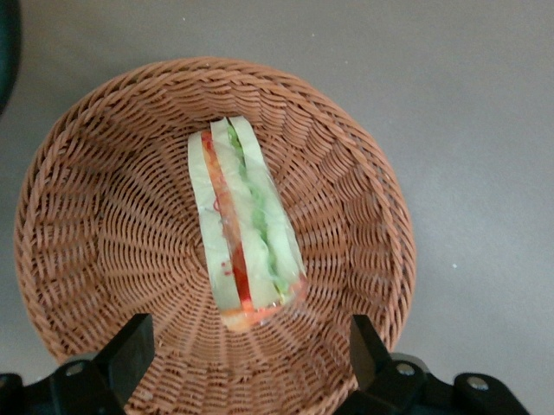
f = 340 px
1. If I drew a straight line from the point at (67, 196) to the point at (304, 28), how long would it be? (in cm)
about 22.6 cm
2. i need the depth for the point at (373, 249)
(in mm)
about 251 mm
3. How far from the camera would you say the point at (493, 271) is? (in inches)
about 11.2 in
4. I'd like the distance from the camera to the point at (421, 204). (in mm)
about 278 mm
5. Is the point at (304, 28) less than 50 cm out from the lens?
yes
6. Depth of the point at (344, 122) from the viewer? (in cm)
about 21.8 cm
